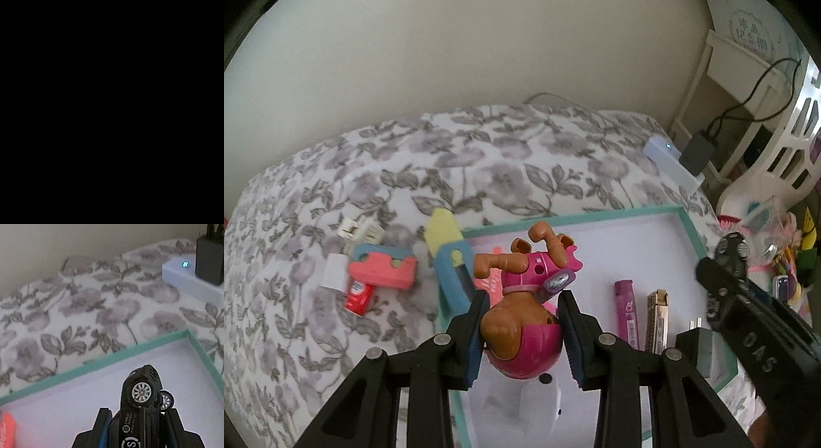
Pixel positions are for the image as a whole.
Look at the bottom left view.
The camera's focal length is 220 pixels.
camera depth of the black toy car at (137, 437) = 9.0 centimeters.
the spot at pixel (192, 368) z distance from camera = 23.3 centimeters.
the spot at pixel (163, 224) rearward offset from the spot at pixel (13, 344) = 10.0 centimeters.
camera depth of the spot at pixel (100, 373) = 25.3 centimeters.
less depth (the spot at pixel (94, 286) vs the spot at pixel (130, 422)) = The spot at pixel (130, 422).
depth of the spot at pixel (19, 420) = 24.6 centimeters.
